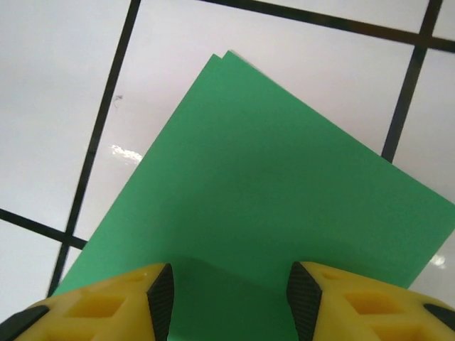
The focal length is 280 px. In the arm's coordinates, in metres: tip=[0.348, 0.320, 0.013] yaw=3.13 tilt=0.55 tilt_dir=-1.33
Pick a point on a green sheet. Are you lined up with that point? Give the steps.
Green sheet: pixel (249, 186)
Where the gripper would land: (234, 274)
Gap right in the picture ≈ 0.007 m
Gap up in the picture ≈ 0.030 m
Picture right, in the arm's axes = (cos(yaw), sin(yaw)) = (cos(3.13), sin(3.13)) = (-1.000, 0.012)
Picture up, in the arm's axes = (-sin(yaw), cos(yaw)) = (-0.012, -1.000)
Move = gap right · picture right + gap up · picture up = 0.007 · (-1.000, 0.012) + 0.030 · (-0.012, -1.000) = (-0.007, -0.030) m
New position = tip + move = (0.348, 0.320) + (-0.007, -0.030) = (0.341, 0.290) m
Distance to move = √((-0.007)² + (-0.030)²) = 0.031 m
Lined up (within 0.02 m)? 0.031 ≥ 0.02, so no
